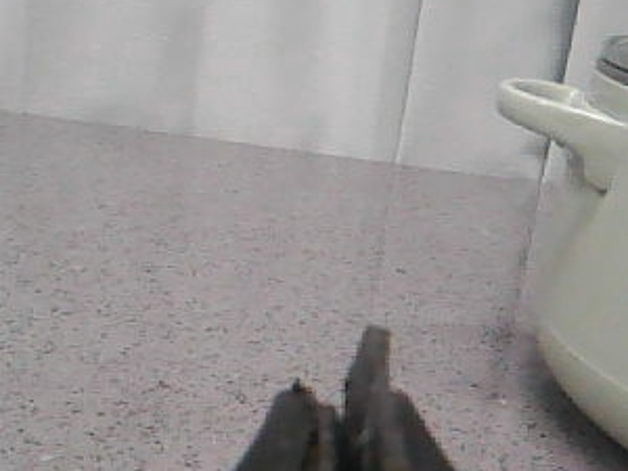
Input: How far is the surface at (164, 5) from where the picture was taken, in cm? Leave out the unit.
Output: 76.3
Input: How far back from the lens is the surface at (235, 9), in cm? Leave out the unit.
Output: 76.3
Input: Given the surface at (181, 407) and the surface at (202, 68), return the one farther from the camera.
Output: surface at (202, 68)
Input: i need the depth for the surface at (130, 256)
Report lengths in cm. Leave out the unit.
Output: 51.3
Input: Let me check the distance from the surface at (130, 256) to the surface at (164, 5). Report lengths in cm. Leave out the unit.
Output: 30.9
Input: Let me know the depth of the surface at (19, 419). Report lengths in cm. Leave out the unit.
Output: 34.6
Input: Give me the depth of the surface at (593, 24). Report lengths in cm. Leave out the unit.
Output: 74.8
